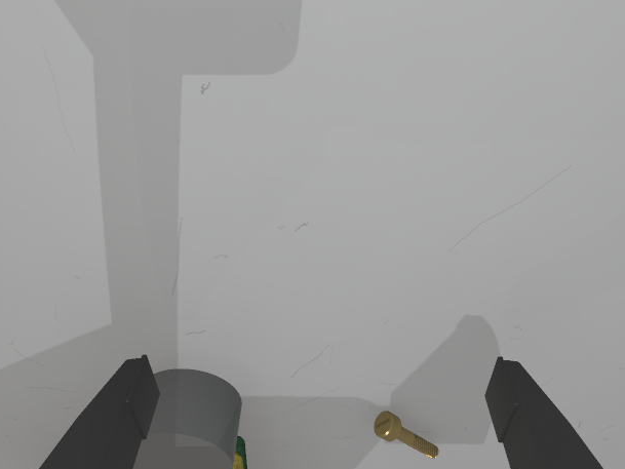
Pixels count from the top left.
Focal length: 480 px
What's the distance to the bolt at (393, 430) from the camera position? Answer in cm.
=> About 17.2 centimeters from the camera.
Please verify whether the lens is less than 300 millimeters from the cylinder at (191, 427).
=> yes
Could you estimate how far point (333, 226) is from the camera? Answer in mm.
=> Roughly 127 millimeters from the viewpoint.
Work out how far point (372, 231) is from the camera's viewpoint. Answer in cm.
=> I'd say 12.8 centimeters.
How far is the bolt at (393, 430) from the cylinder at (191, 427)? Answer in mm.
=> It comes to 70 millimeters.
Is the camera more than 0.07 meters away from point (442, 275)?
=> yes
